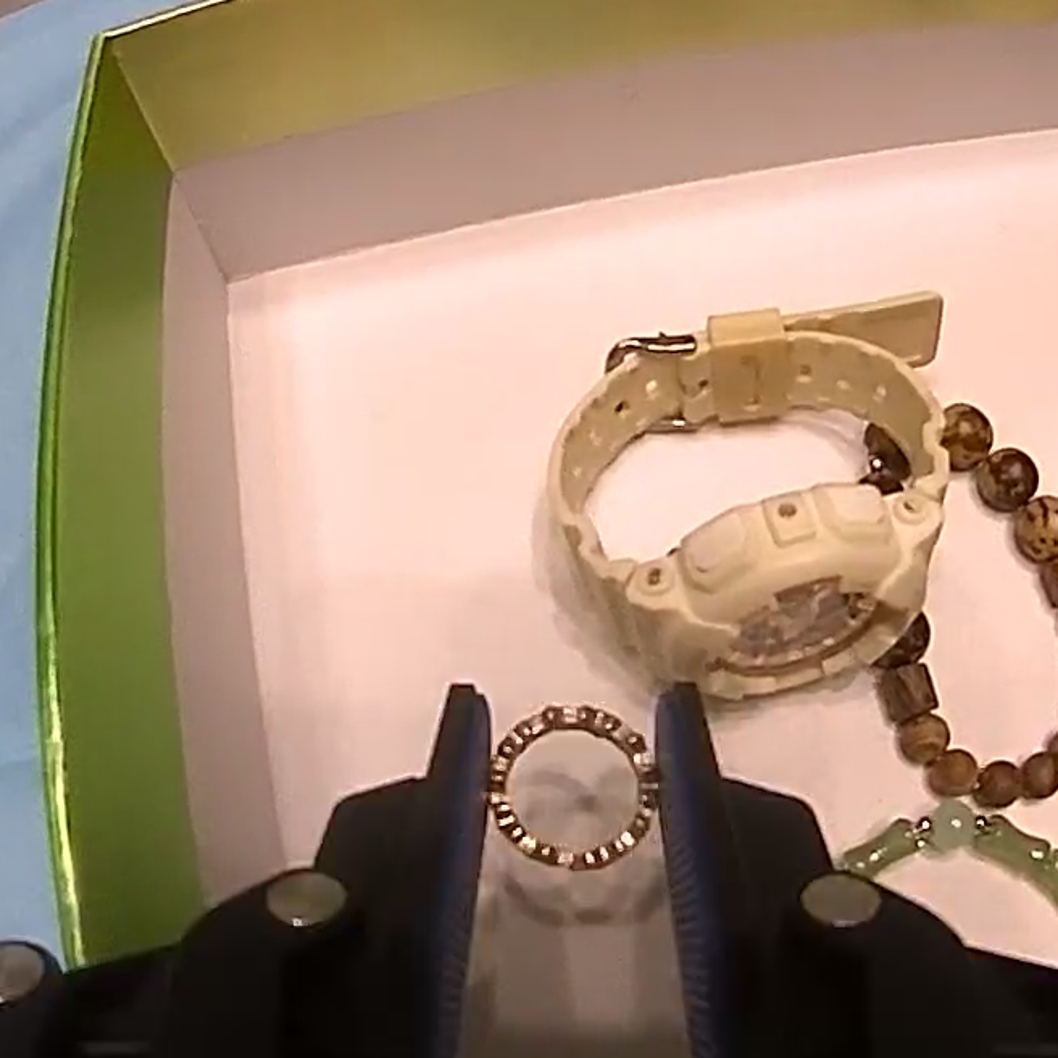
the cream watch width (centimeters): 6.0
